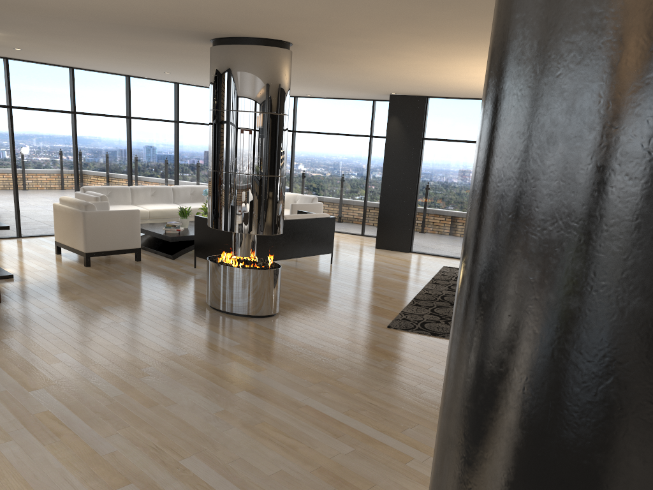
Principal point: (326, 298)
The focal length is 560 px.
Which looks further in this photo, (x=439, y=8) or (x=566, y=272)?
(x=439, y=8)

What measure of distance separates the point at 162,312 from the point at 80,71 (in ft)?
18.6

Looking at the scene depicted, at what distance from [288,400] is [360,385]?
659 millimetres

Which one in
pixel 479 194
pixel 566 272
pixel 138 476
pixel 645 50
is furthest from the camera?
pixel 138 476

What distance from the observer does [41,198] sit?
30.6 ft

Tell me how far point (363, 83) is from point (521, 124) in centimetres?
813

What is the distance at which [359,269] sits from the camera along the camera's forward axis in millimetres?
8684

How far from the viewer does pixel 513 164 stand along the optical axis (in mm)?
945

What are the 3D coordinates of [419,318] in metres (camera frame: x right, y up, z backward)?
(1.05, -0.22, -6.32)

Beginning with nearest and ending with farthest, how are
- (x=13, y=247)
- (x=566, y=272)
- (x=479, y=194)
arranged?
(x=566, y=272) < (x=479, y=194) < (x=13, y=247)

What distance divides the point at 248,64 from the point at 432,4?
2249 mm

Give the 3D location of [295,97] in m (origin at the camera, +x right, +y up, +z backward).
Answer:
(-0.65, 4.20, -11.78)

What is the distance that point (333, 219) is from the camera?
8709mm

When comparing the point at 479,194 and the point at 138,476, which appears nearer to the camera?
the point at 479,194

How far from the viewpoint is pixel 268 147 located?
5503 mm

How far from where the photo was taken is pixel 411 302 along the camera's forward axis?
6980 mm

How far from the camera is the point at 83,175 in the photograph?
9743 millimetres

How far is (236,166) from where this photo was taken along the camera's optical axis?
558cm

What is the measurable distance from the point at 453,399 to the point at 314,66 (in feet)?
21.7

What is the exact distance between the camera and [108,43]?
6.26 m

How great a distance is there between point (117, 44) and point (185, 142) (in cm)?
475

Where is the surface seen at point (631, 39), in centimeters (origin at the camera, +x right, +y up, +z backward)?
(43, 37, -80)

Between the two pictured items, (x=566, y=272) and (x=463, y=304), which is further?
(x=463, y=304)
